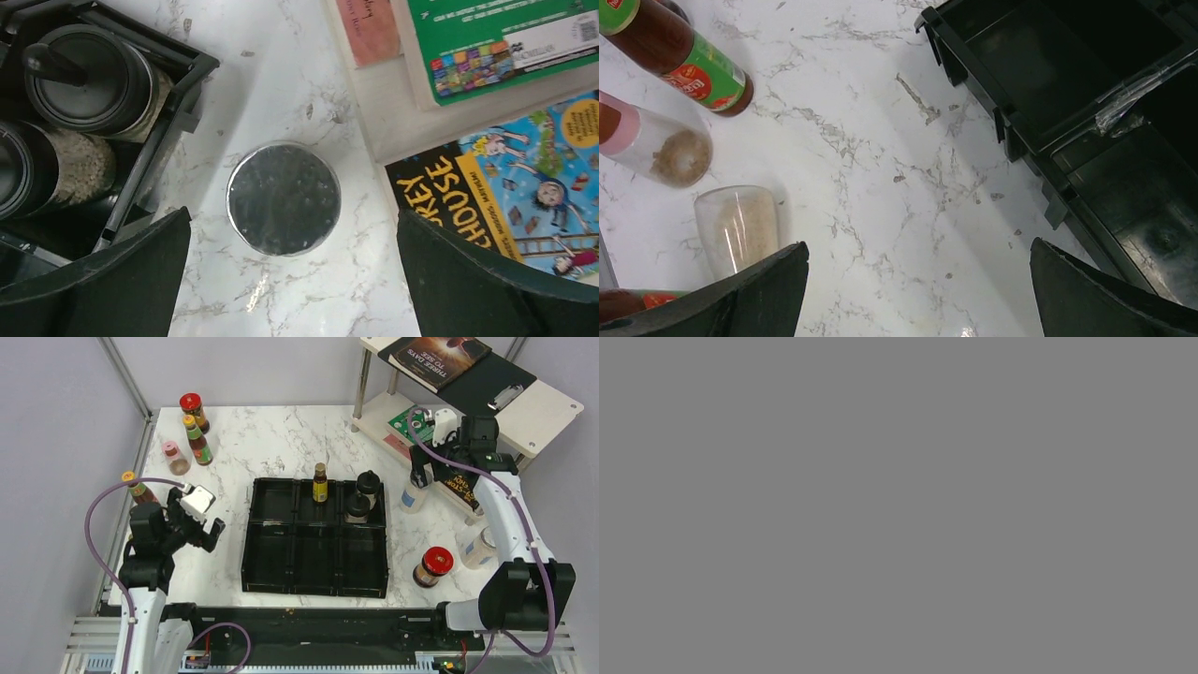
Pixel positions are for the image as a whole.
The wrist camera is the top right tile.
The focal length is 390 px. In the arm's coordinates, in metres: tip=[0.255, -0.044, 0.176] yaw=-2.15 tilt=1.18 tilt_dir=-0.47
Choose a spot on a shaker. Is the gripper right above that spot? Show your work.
Shaker: pixel (648, 151)
Where the gripper would land: (975, 284)
Offset right in the image ≈ -0.271 m
Offset up in the image ≈ 0.114 m
Image right, in the arm's axes = (cos(yaw), sin(yaw)) = (cos(-2.15), sin(-2.15)) = (-0.547, -0.837)
Image up, in the arm's axes = (-sin(yaw), cos(yaw)) = (0.837, -0.547)
Move = offset right × image right + offset up × image up = -0.271 × (-0.547, -0.837) + 0.114 × (0.837, -0.547) = (0.244, 0.164) m
New position = tip + move = (0.255, -0.044) + (0.244, 0.164) = (0.499, 0.120) m
Length of the move = √(0.244² + 0.164²) = 0.294 m
Lined up (within 0.02 m)? 0.294 ≥ 0.02, so no
